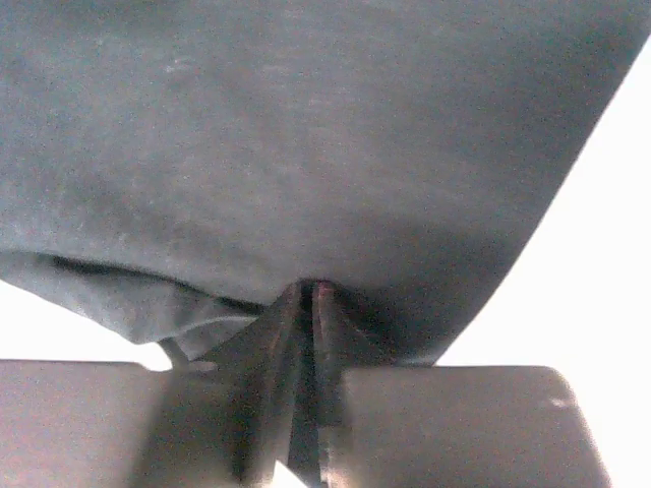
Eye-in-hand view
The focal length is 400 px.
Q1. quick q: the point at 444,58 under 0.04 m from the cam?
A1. no

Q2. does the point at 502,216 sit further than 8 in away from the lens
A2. no

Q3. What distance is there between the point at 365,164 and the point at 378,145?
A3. roughly 6 mm

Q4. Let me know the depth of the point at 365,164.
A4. roughly 111 mm

